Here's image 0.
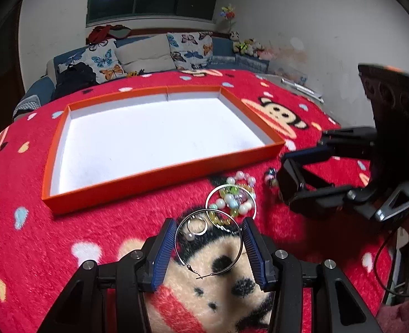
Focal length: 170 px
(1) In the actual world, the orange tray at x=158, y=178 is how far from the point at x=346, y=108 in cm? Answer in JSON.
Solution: {"result_cm": 207.6}
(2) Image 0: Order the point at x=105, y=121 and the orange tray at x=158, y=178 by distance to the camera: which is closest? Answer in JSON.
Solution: {"result": "orange tray at x=158, y=178"}
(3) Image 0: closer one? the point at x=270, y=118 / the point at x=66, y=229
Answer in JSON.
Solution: {"result": "point at x=66, y=229"}
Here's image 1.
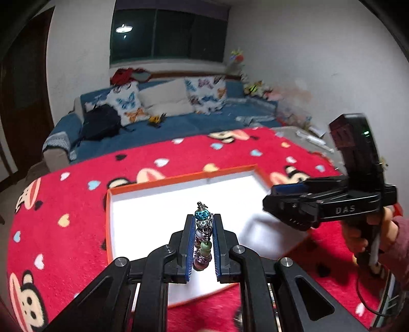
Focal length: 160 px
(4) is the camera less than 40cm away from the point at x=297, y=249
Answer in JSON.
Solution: {"result": true}
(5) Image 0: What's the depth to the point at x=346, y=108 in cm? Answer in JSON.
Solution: {"result_cm": 131.6}
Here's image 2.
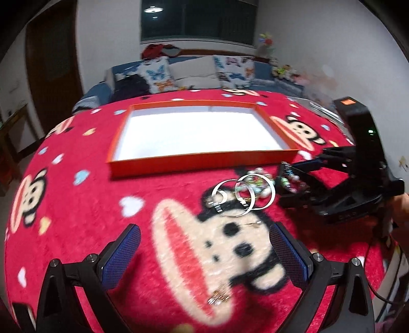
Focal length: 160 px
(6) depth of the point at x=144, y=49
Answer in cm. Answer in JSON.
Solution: {"result_cm": 134.5}
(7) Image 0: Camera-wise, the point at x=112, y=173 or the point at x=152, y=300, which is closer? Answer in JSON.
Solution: {"result": "point at x=152, y=300"}
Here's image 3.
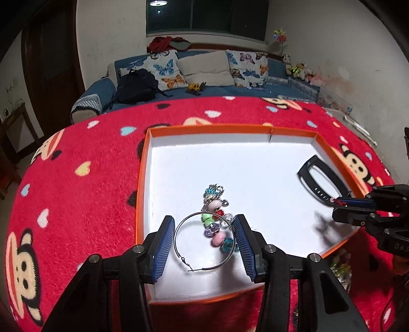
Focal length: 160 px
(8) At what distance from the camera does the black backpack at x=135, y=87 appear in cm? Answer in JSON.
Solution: {"result_cm": 102.8}
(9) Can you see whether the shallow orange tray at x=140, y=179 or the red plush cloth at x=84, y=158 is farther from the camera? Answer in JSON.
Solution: {"result": "red plush cloth"}
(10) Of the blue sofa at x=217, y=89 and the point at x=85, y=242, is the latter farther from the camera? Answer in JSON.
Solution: {"result": false}
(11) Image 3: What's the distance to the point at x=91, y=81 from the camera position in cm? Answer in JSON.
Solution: {"result_cm": 117.6}
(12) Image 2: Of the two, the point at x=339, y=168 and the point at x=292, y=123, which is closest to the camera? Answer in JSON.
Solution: {"result": "point at x=339, y=168"}
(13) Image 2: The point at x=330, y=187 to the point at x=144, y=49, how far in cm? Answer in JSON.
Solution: {"result_cm": 220.3}
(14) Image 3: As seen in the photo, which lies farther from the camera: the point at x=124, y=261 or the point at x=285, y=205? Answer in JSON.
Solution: {"result": "point at x=285, y=205"}
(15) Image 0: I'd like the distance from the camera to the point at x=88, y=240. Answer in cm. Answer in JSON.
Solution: {"result_cm": 11.9}
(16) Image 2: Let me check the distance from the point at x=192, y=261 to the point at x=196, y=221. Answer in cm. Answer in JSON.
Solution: {"result_cm": 4.6}
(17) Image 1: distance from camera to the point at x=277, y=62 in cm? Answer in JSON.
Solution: {"result_cm": 164.9}
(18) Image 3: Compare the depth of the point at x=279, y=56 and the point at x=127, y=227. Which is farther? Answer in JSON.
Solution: {"result": "point at x=279, y=56"}
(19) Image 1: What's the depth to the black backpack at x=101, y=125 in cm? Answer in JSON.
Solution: {"result_cm": 103.5}
